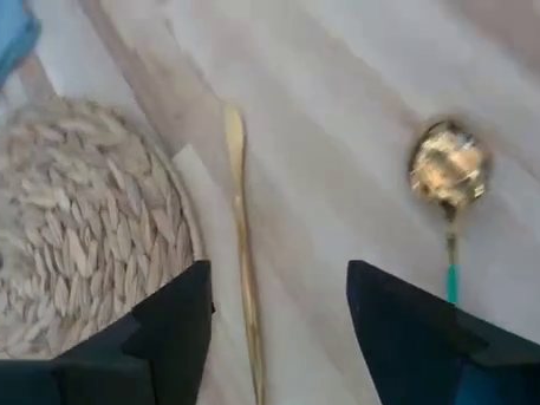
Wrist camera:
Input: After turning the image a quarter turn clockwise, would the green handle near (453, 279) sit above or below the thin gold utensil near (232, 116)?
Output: Below.
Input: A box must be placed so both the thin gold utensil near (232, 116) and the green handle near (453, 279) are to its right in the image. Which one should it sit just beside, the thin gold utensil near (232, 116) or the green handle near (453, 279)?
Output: The thin gold utensil.
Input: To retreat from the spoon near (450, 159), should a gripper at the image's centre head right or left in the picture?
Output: Left.
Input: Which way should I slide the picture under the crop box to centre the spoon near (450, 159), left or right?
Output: Left.
